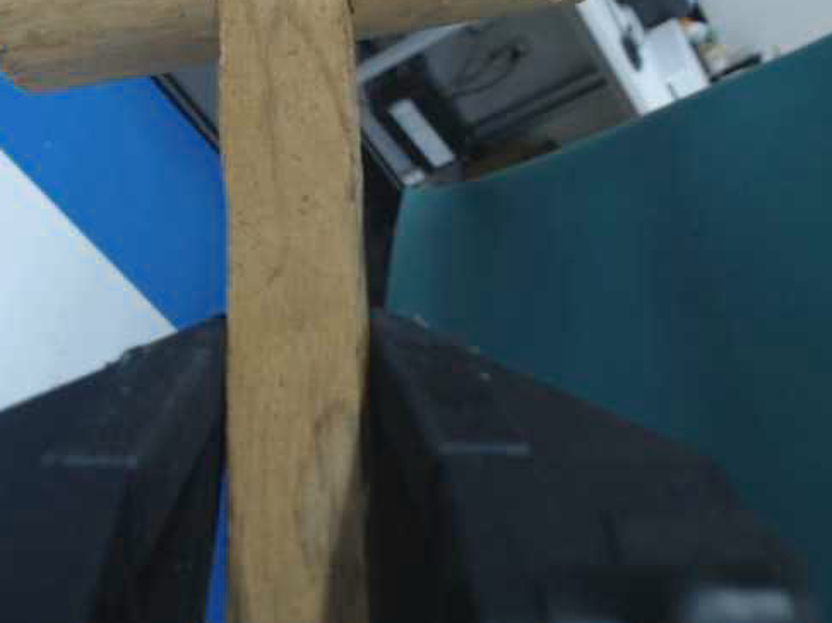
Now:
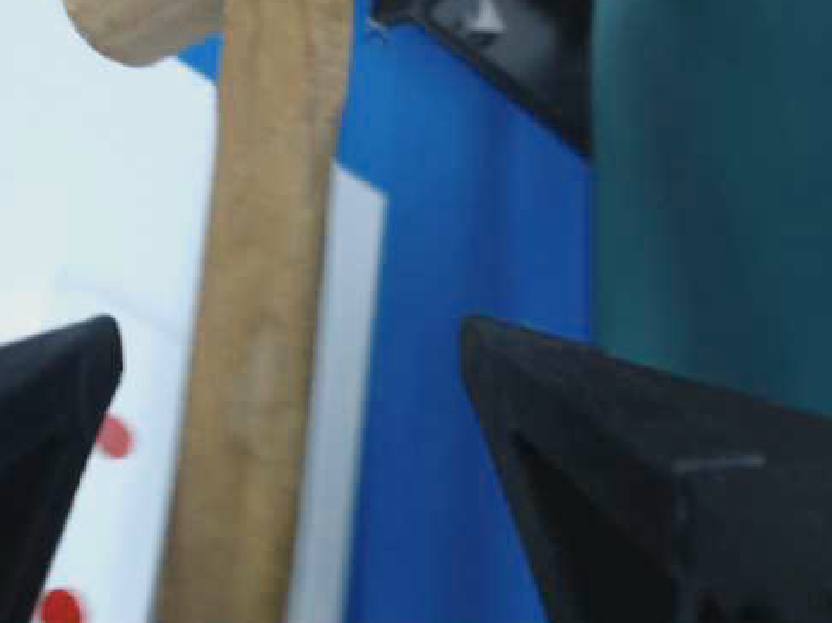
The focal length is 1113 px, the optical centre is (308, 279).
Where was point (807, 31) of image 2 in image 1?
[590, 261]
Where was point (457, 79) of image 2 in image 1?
hidden
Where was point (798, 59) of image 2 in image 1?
[580, 284]
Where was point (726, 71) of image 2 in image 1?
[515, 282]
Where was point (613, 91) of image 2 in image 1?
[409, 280]
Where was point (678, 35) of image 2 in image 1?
[475, 241]
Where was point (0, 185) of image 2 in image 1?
out of view
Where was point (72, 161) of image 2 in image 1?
out of view
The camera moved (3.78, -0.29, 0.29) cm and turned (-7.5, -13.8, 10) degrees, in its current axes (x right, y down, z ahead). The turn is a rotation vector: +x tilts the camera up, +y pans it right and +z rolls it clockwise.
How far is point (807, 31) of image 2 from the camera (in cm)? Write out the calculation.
Match in image 1: (590, 261)
Lens distortion: small
Without the rotation = (590, 261) rotated by (7.5, 13.8, -10) degrees = (884, 25)
Shift in x = 884 − 807 = 77 px
Pixels from centre = 884 − 308 = 576 px
Depth = (focal length × move right − pixels from centre × move ahead) / shift = (1113 × 3.78 − 576 × 0.29) / 77 = (4207.14 − 167.04) / 77 = 4040.1 / 77 = 52.5 cm
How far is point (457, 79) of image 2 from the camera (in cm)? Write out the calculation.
Match in image 1: hidden, so can't triangulate
Depth by eye ≈ 62.3 cm
